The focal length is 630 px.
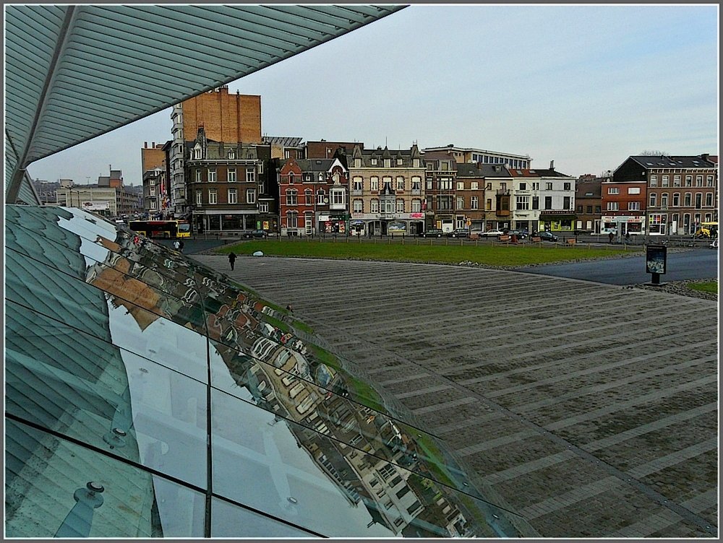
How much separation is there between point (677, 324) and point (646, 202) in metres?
59.7

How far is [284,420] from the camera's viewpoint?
536 centimetres

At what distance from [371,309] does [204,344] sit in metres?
14.5

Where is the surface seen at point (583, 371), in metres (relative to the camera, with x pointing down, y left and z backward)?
(2.07, -4.57, -12.92)

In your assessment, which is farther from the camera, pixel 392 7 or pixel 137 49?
pixel 137 49

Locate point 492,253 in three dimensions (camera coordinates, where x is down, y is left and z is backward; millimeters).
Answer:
(-1239, -8816, -42094)

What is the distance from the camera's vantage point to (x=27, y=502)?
3535 millimetres

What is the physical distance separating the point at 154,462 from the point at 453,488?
3.44 metres

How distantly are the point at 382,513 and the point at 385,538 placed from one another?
0.31m

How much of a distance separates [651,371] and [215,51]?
10.4 metres

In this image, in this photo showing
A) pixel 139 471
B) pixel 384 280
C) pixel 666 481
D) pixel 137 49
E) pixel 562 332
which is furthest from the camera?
pixel 384 280

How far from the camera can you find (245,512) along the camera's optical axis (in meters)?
3.77

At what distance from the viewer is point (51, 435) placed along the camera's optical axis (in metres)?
3.81

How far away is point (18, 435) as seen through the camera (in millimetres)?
3727

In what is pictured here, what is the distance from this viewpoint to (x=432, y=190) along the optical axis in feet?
241

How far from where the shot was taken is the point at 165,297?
7801 mm

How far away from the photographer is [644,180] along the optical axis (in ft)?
233

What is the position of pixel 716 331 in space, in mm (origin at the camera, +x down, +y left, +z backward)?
(1584, -9418, -16641)

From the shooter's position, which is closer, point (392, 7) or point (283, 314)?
point (392, 7)

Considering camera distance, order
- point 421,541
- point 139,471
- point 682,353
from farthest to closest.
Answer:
point 682,353, point 421,541, point 139,471

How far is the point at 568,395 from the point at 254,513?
349 inches

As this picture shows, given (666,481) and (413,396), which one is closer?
(666,481)

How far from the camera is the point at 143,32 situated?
31.1 ft
